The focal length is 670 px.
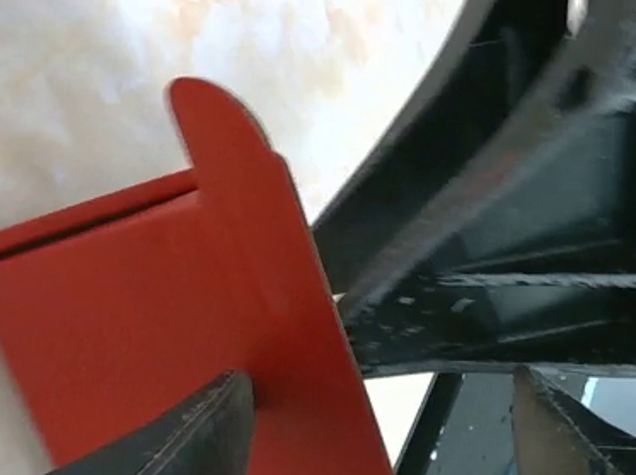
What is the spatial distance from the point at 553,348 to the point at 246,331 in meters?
0.069

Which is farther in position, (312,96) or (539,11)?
(312,96)

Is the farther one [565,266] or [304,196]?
[304,196]

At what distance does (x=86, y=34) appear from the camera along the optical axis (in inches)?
9.00

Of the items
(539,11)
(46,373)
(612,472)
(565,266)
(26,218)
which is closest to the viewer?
(612,472)

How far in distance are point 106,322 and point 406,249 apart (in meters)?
0.077

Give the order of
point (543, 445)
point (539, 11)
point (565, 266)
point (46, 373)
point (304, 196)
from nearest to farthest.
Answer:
point (543, 445), point (565, 266), point (539, 11), point (46, 373), point (304, 196)

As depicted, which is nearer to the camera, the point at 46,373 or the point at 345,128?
the point at 46,373

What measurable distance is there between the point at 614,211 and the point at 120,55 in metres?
0.172

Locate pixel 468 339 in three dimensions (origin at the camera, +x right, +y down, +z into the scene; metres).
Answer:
(0.034, 0.023, 0.146)

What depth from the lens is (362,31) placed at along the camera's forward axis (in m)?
0.321

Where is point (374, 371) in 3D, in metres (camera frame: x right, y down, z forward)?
(0.013, 0.030, 0.147)

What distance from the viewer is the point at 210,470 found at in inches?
4.34

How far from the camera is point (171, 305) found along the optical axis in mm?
155

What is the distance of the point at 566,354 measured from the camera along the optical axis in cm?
14.2

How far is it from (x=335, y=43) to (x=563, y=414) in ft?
0.770

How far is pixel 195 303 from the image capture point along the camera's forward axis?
0.499ft

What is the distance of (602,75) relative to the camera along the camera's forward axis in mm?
109

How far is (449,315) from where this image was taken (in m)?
0.143

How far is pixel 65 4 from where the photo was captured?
225 millimetres

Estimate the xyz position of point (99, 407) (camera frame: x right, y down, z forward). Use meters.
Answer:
(-0.056, 0.044, 0.172)

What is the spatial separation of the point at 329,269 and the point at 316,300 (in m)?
0.039

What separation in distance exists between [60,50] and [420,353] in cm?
15.3
